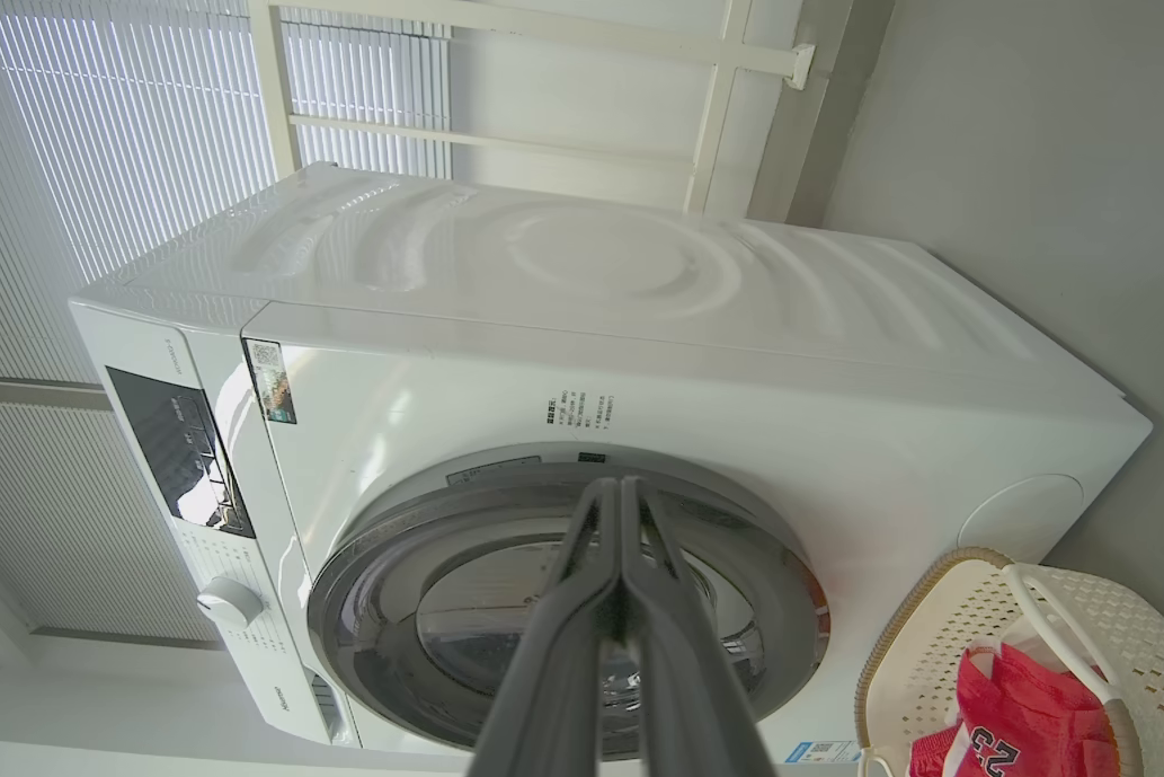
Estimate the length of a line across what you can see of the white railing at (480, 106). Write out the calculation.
Physical span ≈ 91.6 cm
Edge pixels: (264, 106), (727, 106)
Apparent span = 727 − 264 = 463 px
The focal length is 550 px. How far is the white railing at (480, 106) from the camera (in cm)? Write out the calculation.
Depth = focal length × physical span / apparent span = 550 × 91.6 / 463 = 108.8 cm
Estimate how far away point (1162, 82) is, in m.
0.450
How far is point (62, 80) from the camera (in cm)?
112.9
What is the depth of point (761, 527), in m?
0.433
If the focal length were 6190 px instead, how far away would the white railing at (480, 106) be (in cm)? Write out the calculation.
Depth = focal length × physical span / apparent span = 6190 × 91.6 / 463 = 1224.6 cm
